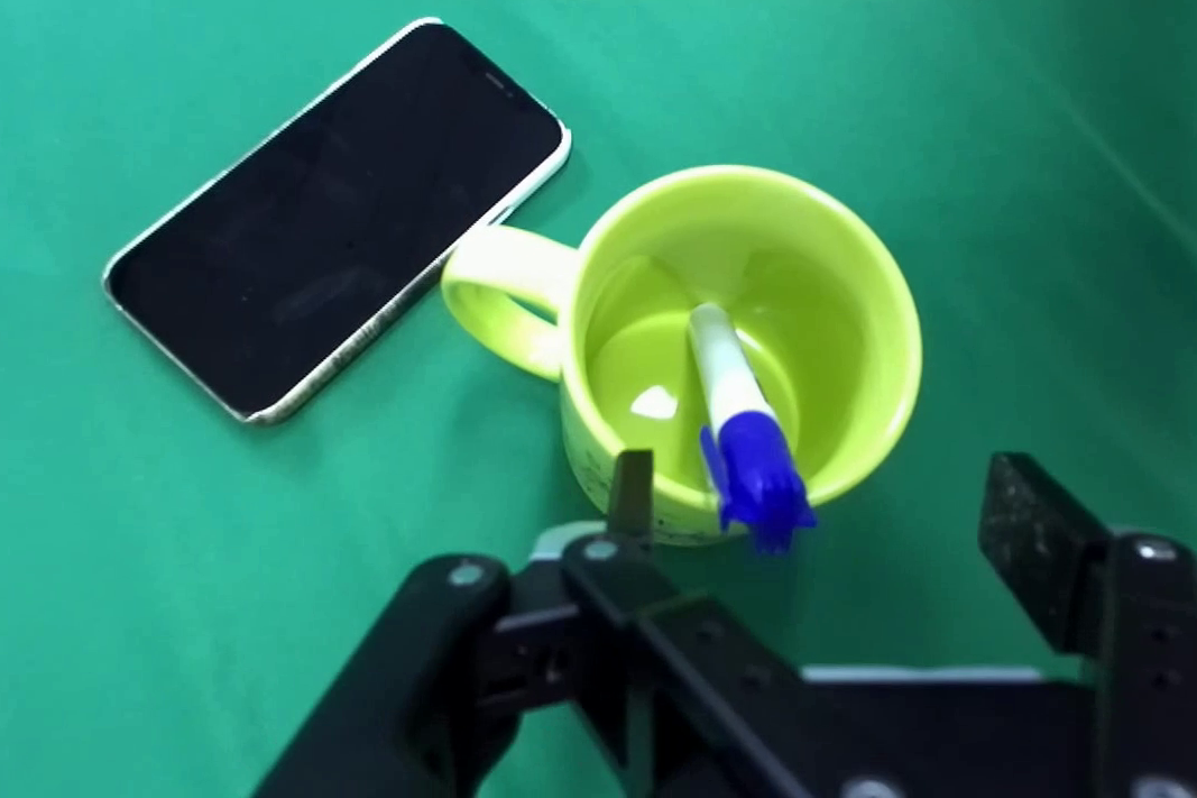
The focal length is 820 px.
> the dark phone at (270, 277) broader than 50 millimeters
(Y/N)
Y
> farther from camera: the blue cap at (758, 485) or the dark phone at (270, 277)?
the dark phone
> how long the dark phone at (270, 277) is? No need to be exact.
around 146 millimeters
